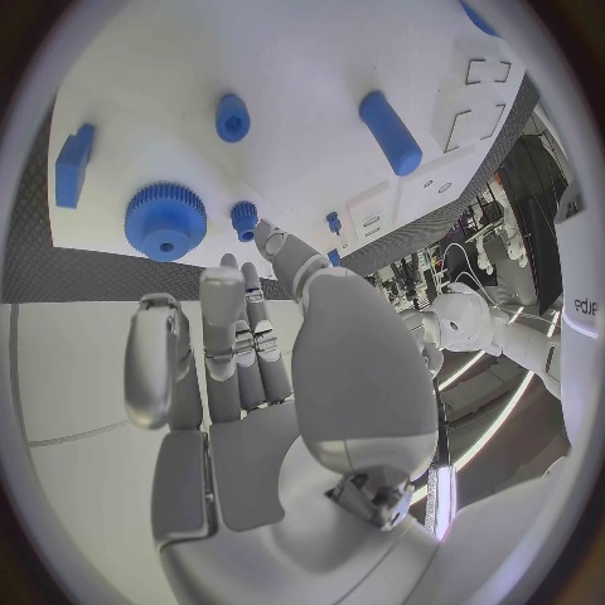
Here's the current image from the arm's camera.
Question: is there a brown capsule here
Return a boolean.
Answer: False

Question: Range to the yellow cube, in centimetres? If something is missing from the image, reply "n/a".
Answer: n/a

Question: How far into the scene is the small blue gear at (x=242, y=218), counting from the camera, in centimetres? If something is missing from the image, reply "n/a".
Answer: 12.4

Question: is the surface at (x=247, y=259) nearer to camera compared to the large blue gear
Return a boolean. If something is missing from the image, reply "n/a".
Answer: False

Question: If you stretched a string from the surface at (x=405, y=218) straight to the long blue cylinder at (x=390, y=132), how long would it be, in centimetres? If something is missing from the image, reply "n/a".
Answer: 23.4

